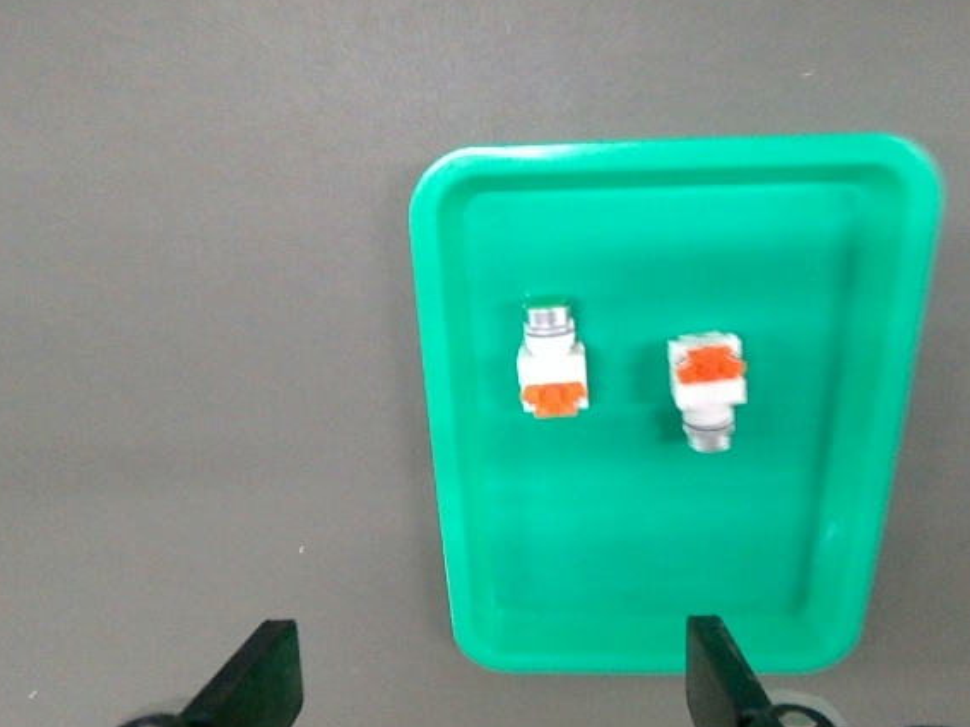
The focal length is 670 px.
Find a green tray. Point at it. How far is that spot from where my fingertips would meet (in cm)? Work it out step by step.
Where the fingertips would meet: at (495, 661), depth ≈ 16.4 cm
Green tray: at (875, 199), depth ≈ 34.2 cm
Ahead = object depth - fingertip depth = 34.2 - 16.4 = 17.8 cm
Right of the fingertips ≈ 18.6 cm
Down from the fingertips ≈ -17.2 cm
Straight-line distance = sqrt(ahead^2 + right^2 + down^2) = sqrt(17.8^2 + 18.6^2 + (-17.2)^2) = 31.0 cm
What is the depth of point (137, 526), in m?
0.454
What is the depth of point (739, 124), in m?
0.340
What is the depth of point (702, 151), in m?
0.325
